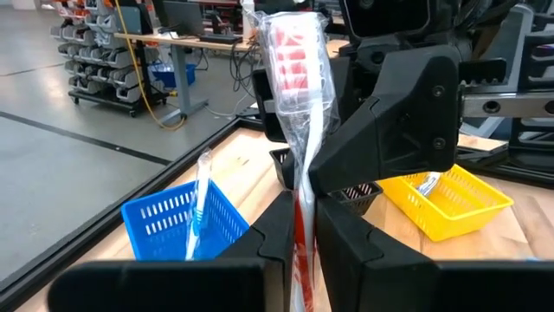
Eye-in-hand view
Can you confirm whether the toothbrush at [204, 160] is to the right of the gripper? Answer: no
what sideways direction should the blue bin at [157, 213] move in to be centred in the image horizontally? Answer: right
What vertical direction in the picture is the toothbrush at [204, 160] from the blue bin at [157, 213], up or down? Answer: up
